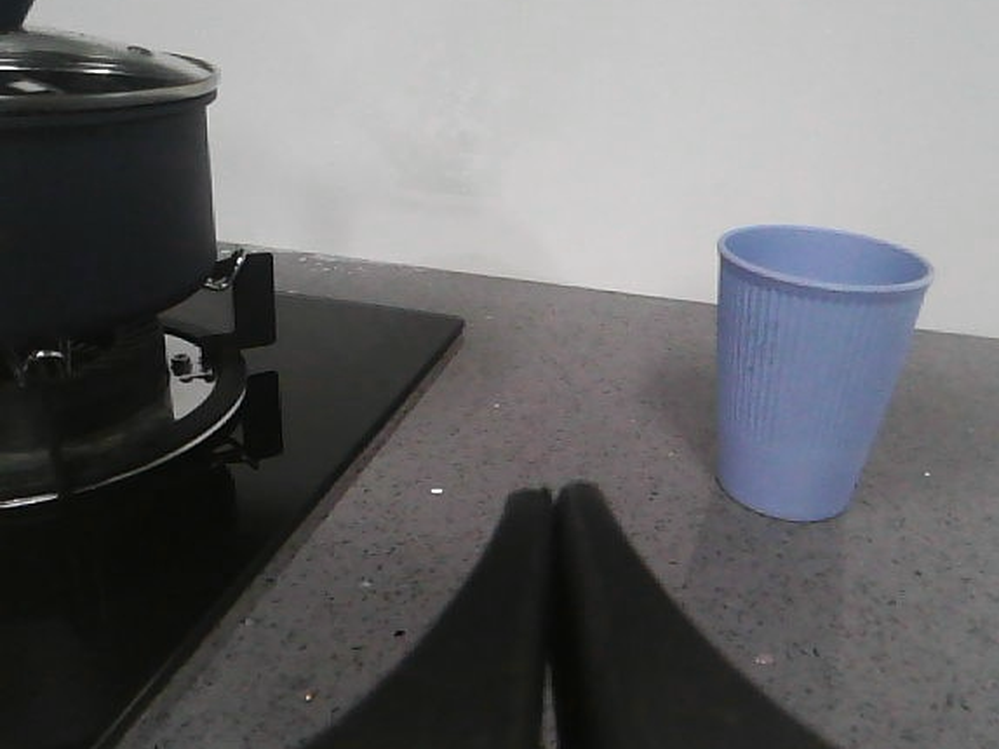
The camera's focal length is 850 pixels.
In the frame, the pale blue ribbed cup located at (818, 302) relative to the black hob located at (122, 572) is on the right.
In the frame, the pale blue ribbed cup located at (818, 302) relative to the pot located at (107, 187) is on the right.
Sliding the black hob located at (122, 572) over to the pot located at (107, 187) would move it in the image in this vertical direction: up.
In this shot, the vertical image direction of the pale blue ribbed cup located at (818, 302) with respect to the pot located at (107, 187) is down.
